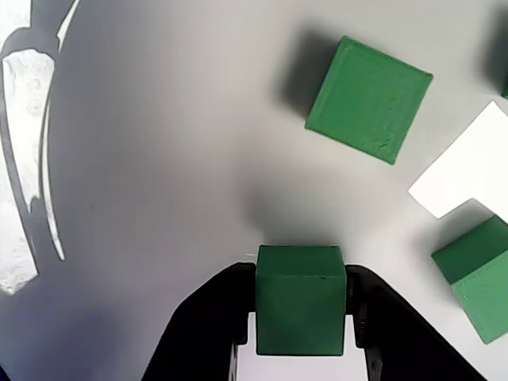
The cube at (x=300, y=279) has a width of 21 mm.
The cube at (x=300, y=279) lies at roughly 97 mm from the camera.
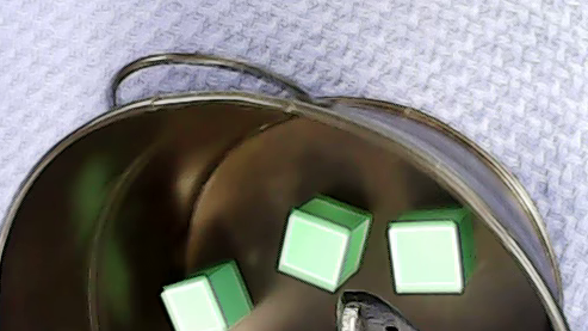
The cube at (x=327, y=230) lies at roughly 234 mm from the camera.
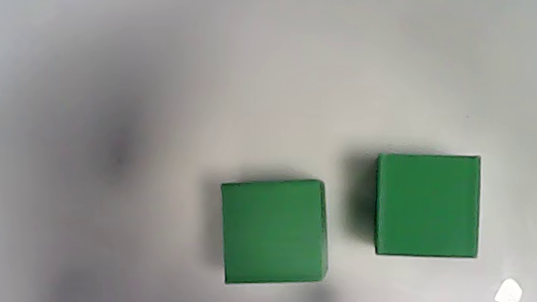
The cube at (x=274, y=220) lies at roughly 104 mm from the camera.
